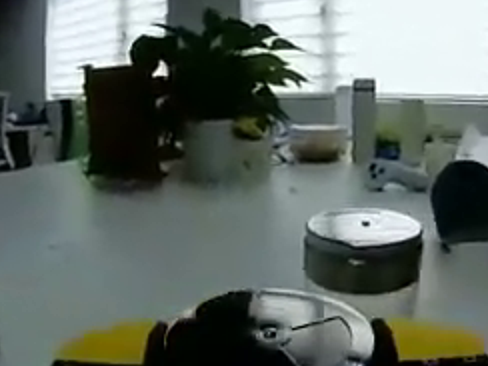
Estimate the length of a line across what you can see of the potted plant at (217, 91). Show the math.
Physical span: about 29.6 cm
Opposite edges: (163, 118), (285, 59)
Span in pixels = sqrt((285 - 163)^2 + (118 - 59)^2) = 136 px
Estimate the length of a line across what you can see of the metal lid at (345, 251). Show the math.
Physical span: about 5.1 cm
Opposite edges: (305, 251), (421, 251)
Span in pixels = 421 - 305 = 116 px
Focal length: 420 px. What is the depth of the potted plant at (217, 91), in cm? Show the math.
Depth = focal length * physical span / span in pixels = 420 * 29.6 / 136 = 91.4 cm
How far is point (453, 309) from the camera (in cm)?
32.3
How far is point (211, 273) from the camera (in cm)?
42.5
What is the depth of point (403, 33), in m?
2.282
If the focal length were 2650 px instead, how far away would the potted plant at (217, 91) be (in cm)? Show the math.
Depth = focal length * physical span / span in pixels = 2650 * 29.6 / 136 = 576.8 cm
